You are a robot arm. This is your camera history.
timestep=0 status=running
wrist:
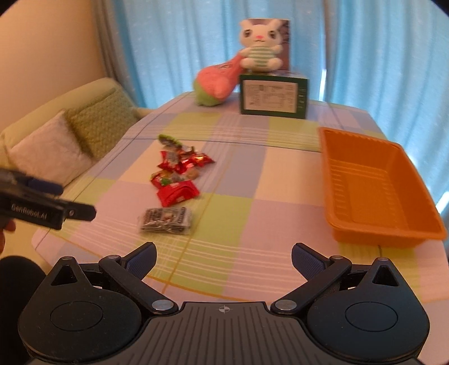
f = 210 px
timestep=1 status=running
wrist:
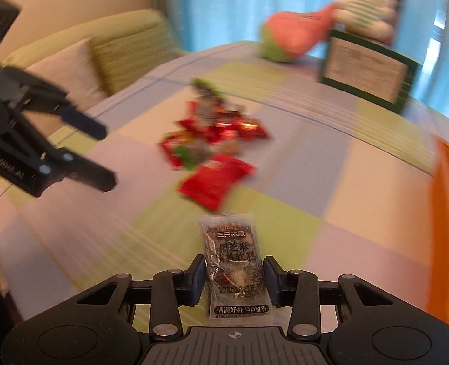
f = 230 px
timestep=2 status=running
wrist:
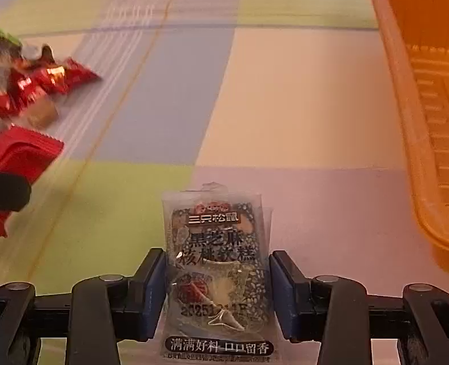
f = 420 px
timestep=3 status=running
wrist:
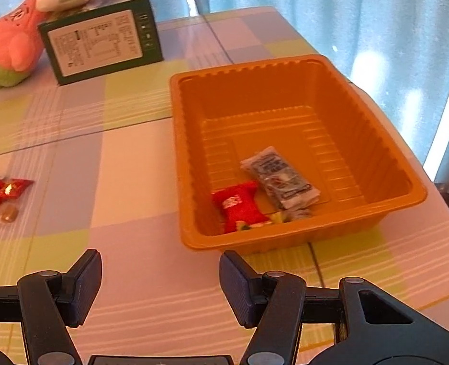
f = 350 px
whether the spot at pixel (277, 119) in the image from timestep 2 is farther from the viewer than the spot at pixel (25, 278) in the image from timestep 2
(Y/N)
Y.

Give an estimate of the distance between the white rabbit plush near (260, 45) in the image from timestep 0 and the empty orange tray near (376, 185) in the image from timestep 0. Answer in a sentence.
I'd say 19.0 in.

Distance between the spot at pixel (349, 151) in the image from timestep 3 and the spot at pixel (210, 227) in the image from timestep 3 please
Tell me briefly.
Looks like 7.6 in.

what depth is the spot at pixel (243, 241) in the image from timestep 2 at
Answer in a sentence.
Its depth is about 5.7 in.

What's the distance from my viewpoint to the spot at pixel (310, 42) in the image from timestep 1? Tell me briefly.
18.0 in from the camera.

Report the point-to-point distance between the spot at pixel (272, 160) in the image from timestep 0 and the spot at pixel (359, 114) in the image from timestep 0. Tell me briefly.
Best guess: 19.8 in.

